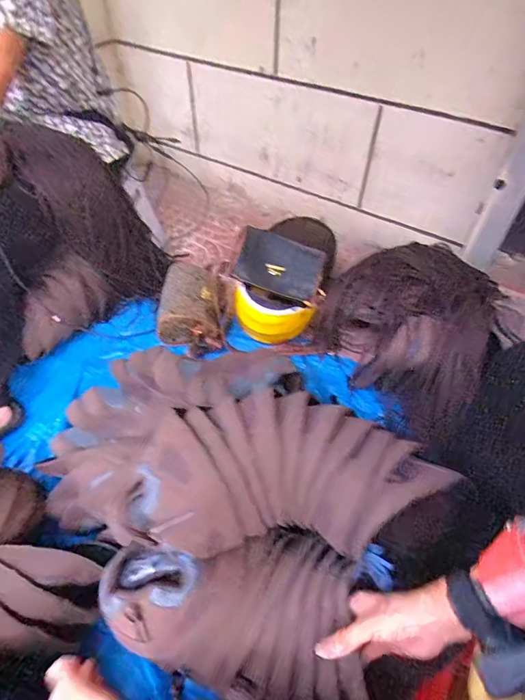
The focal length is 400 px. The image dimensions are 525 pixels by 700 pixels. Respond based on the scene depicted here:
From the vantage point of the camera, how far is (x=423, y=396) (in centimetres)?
88.9

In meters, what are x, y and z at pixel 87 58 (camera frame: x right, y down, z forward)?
(-0.385, -0.642, 0.880)

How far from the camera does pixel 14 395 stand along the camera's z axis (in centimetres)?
94.4

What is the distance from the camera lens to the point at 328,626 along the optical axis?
1.466 feet

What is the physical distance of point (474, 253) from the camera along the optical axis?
130.0 centimetres

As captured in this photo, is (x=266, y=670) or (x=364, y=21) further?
(x=364, y=21)

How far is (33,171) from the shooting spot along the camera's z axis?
2.993ft

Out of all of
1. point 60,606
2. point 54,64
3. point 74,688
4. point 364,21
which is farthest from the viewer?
point 364,21

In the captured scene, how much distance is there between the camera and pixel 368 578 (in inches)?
17.83

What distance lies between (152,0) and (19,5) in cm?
76.3

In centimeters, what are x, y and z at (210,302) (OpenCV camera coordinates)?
(-13.5, -12.4, 104.2)

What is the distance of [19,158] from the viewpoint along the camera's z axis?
0.887 meters

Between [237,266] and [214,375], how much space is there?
0.985 feet

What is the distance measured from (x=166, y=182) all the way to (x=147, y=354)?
740 mm

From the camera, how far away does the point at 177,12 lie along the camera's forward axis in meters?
1.254

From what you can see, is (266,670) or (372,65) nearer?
(266,670)

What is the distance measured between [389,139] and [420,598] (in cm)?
112.4

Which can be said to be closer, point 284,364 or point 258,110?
point 284,364

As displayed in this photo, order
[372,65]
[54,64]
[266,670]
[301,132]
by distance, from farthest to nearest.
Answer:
[301,132] > [372,65] > [54,64] > [266,670]

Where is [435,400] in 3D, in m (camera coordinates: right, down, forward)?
(0.379, 0.110, 0.876)

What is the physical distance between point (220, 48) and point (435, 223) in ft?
2.937

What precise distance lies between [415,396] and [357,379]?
0.442 ft

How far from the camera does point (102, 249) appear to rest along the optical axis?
3.491 feet
